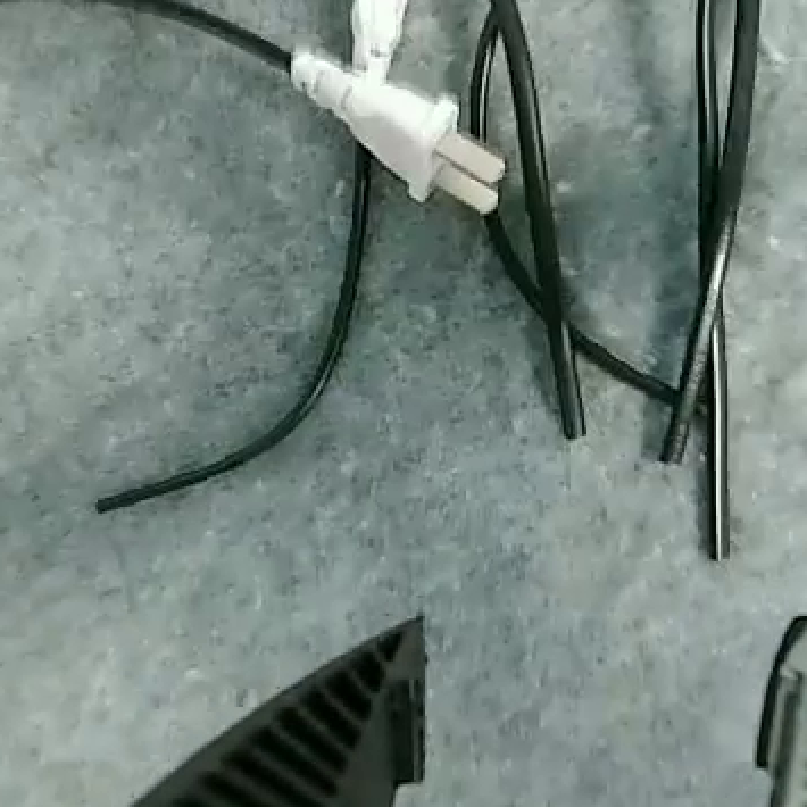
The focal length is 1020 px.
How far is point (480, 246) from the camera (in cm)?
24.2
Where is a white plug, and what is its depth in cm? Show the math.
Position in the image: (403, 126)
Edge pixels: (347, 68), (495, 207)
Size in pixels = sqrt((495 - 347)^2 + (207 - 68)^2) = 203 px
Physical size: about 4.3 cm
Depth = focal length * physical size / size in pixels = 1020 * 4.3 / 203 = 21.6 cm
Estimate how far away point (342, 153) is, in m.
0.242
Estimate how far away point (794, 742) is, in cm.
10.0
